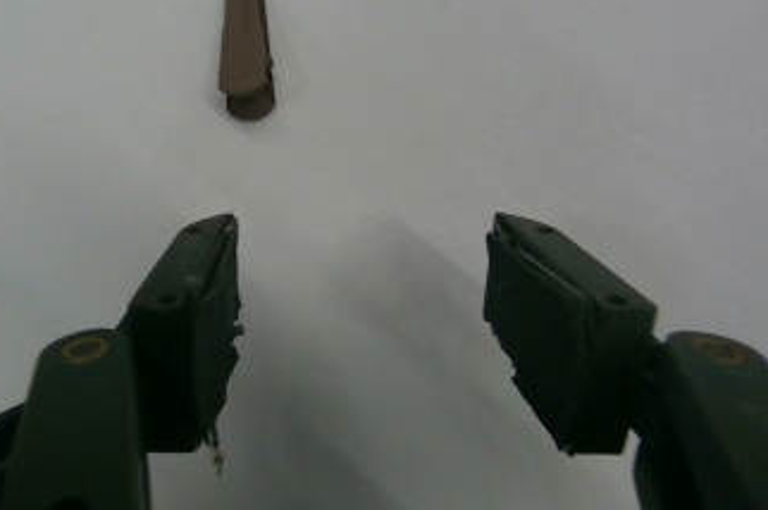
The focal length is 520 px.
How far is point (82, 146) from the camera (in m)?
0.147
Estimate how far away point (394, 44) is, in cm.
14.4
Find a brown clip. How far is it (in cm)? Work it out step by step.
Pixel: (244, 29)
Edges: (221, 30), (264, 28)
Size in pixels = √((264 - 221)² + (30 - 28)²) = 43 px
Actual size ≈ 1.1 cm
Distance = focal length · actual size / size in pixels = 520 · 1.1 / 43 = 13.3 cm
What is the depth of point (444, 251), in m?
0.138
